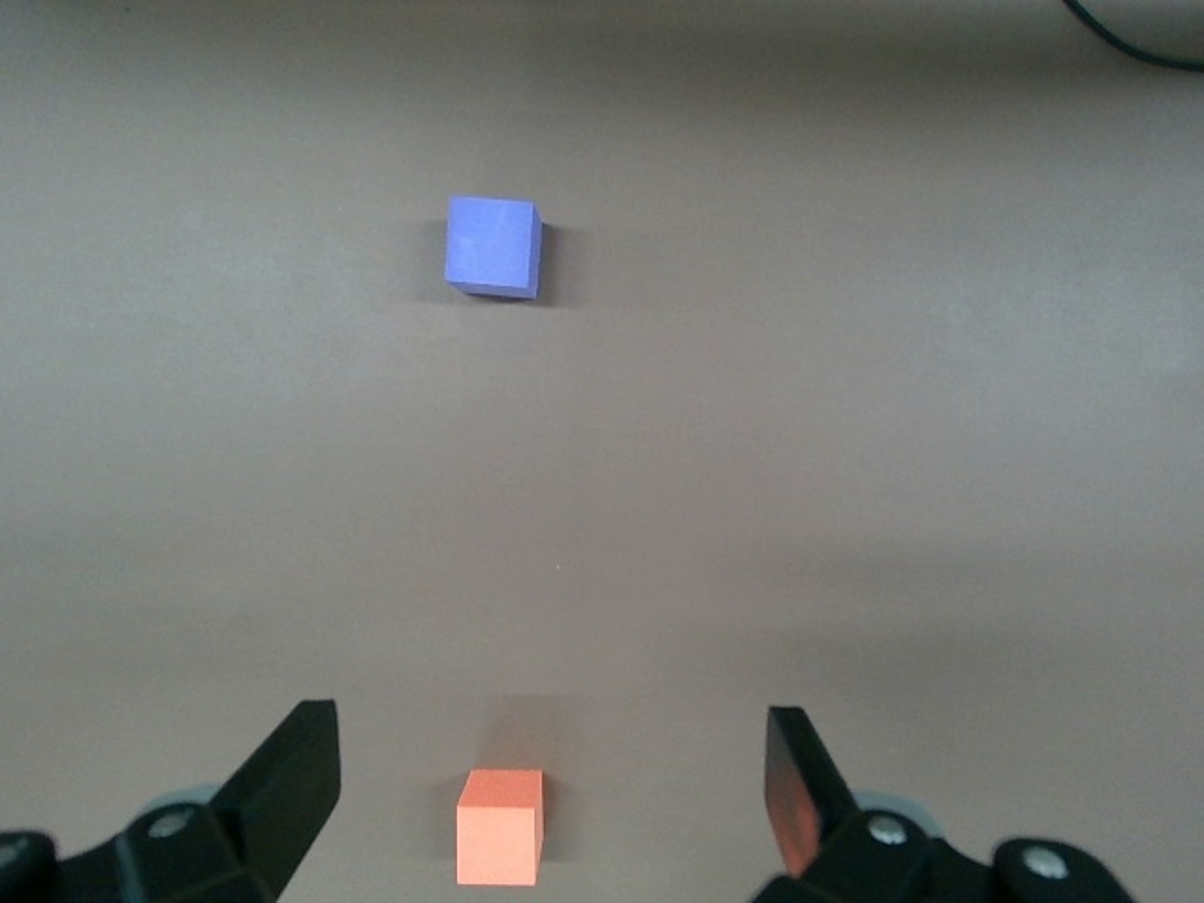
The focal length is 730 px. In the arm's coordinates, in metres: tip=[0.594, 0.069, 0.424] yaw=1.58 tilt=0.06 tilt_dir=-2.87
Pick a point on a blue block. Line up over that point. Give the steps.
Blue block: at (495, 234)
Where the gripper would land: (597, 497)
Offset right in the image ~ -0.067 m
Offset up in the image ~ 0.196 m
Image right, in the arm's axes = (cos(yaw), sin(yaw)) = (cos(1.58), sin(1.58)) = (-0.009, 1.000)
Image up, in the arm's axes = (-sin(yaw), cos(yaw)) = (-1.000, -0.009)
Move = offset right * image right + offset up * image up = -0.067 * (-0.009, 1.000) + 0.196 * (-1.000, -0.009) = (-0.195, -0.069) m
New position = tip + move = (0.594, 0.069) + (-0.195, -0.069) = (0.399, 0.000) m
Distance to move = sqrt((-0.195)**2 + (-0.069)**2) = 0.207 m
Lined up to begin with (within 0.02 m)? 0.207 >= 0.02, so no
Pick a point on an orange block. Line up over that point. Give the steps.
Orange block: at (499, 809)
Where the gripper would land: (597, 497)
Offset right in the image ~ -0.078 m
Offset up in the image ~ -0.233 m
Image right, in the arm's axes = (cos(yaw), sin(yaw)) = (cos(1.58), sin(1.58)) = (-0.009, 1.000)
Image up, in the arm's axes = (-sin(yaw), cos(yaw)) = (-1.000, -0.009)
Move = offset right * image right + offset up * image up = -0.078 * (-0.009, 1.000) + (-0.233) * (-1.000, -0.009) = (0.234, -0.076) m
New position = tip + move = (0.594, 0.069) + (0.234, -0.076) = (0.828, -0.007) m
Distance to move = sqrt(0.234**2 + (-0.076)**2) = 0.246 m
Lined up to begin with (within 0.02 m)? 0.246 >= 0.02, so no
